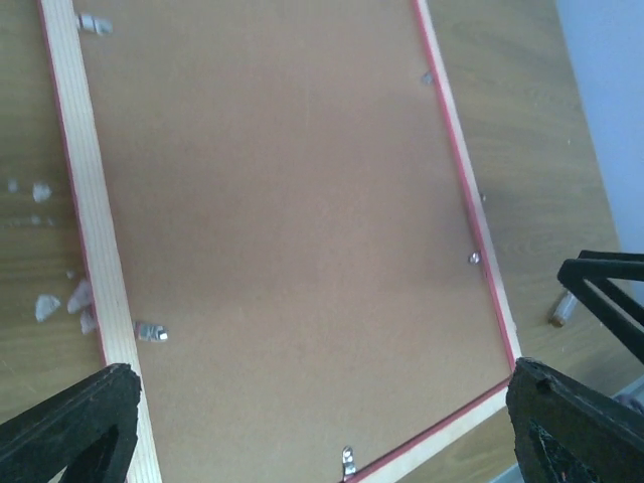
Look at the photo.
**Question:** Which way to the brown backing board @ (294,235) from the tool tip, left or right?
[A] left [B] right
**Answer:** [A] left

**Question:** How far in the gripper's pointing direction does the brown backing board @ (294,235) lie beyond the fingertips?
[A] 28.5 inches [B] 7.2 inches [C] 14.3 inches [D] 57.0 inches
**Answer:** [B] 7.2 inches

